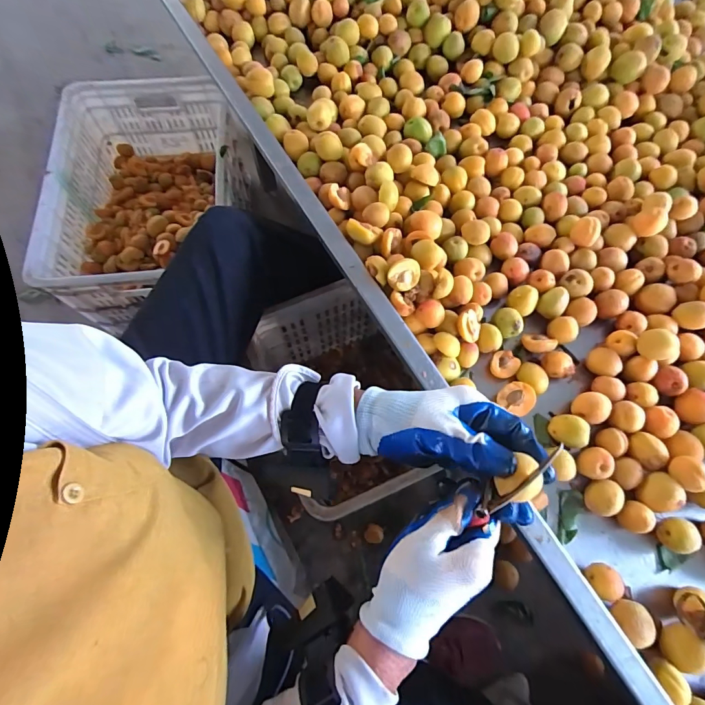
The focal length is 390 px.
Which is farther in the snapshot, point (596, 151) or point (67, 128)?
point (67, 128)

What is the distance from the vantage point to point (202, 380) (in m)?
0.383

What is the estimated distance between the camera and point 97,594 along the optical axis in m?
0.220

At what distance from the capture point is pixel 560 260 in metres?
0.541

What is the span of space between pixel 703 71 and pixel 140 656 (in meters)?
1.107

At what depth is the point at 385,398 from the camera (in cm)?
35.2

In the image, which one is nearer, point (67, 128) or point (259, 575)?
point (259, 575)

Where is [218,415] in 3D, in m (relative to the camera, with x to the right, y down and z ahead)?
(-0.124, 0.058, 0.364)

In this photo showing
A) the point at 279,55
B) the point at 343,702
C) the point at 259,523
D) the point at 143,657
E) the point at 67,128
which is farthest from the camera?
the point at 67,128

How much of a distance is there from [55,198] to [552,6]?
3.278ft

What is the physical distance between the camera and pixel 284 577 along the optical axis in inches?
21.83

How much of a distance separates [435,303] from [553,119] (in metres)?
0.429

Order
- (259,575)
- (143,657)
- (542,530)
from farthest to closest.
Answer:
(259,575) > (542,530) > (143,657)

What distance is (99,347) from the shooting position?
0.337 meters

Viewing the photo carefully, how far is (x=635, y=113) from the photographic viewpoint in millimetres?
667

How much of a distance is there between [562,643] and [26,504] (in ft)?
3.042

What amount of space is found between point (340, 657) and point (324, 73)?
81.4cm

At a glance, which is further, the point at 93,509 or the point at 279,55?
the point at 279,55

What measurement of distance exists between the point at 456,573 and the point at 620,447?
28.5 centimetres

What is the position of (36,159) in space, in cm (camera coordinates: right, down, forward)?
(-93.3, -57.0, 116.2)

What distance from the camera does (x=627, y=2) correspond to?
72.5 centimetres

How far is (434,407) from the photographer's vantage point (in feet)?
1.084

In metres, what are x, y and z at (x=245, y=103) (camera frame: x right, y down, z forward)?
(-0.169, -0.395, 0.623)
